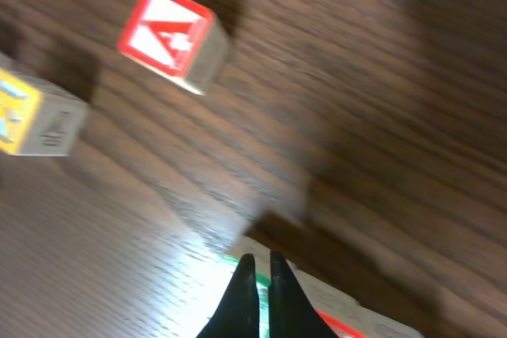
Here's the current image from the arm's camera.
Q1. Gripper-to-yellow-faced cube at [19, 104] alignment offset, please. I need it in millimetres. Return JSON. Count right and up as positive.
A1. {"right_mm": -99, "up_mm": 42}

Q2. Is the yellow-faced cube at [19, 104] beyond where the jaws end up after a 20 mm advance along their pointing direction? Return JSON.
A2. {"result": true}

